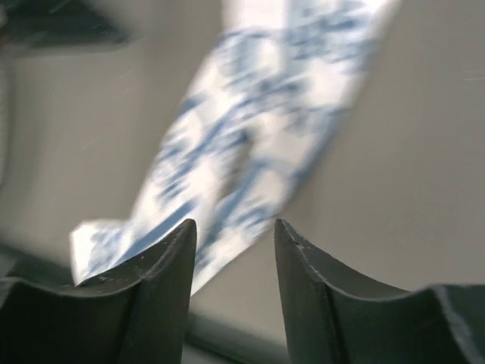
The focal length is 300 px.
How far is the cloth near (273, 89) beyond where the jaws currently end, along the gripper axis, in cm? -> 15.1 centimetres forward.
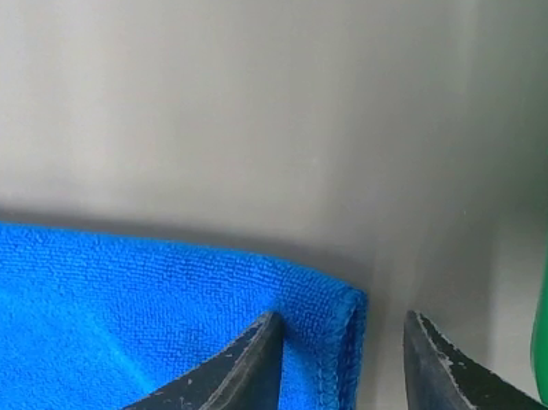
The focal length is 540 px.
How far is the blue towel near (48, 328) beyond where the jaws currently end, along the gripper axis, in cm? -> 1.1 centimetres forward.
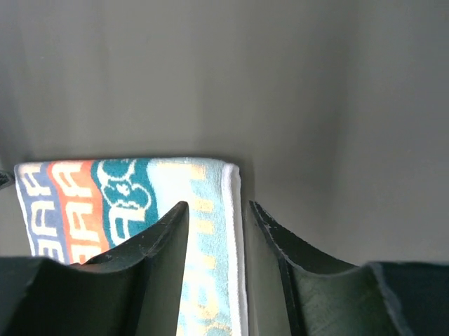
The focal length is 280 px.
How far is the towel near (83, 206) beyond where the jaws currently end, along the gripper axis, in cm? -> 6.4 centimetres forward.
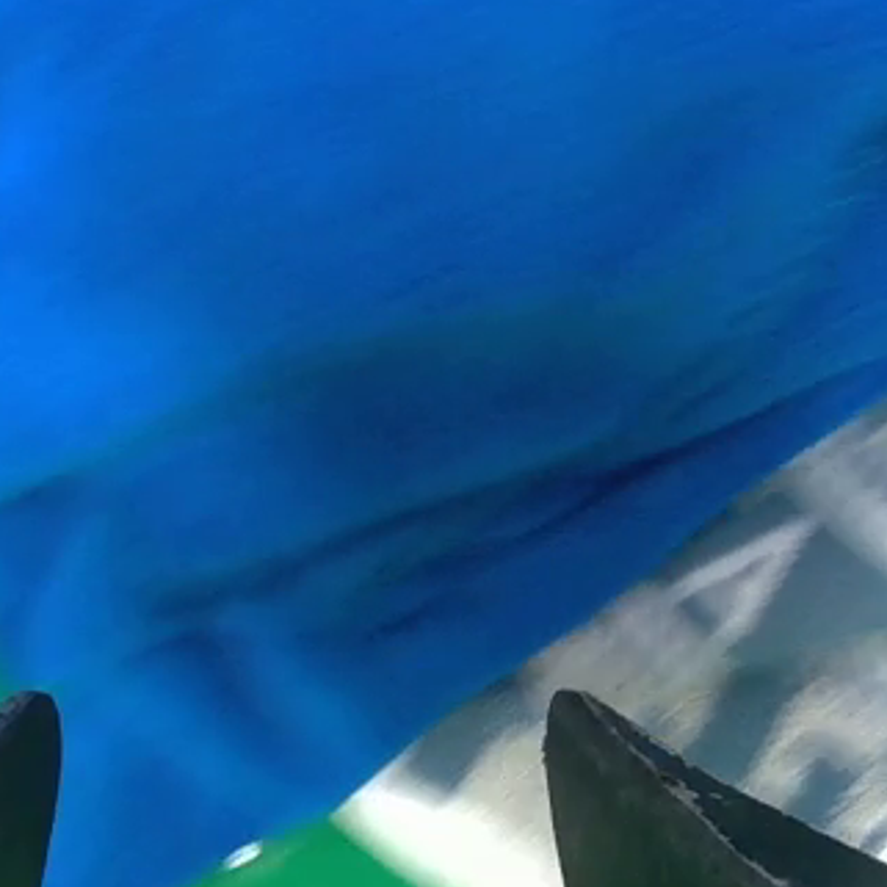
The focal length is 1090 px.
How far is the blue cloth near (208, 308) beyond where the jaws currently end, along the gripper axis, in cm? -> 2.8 centimetres forward.
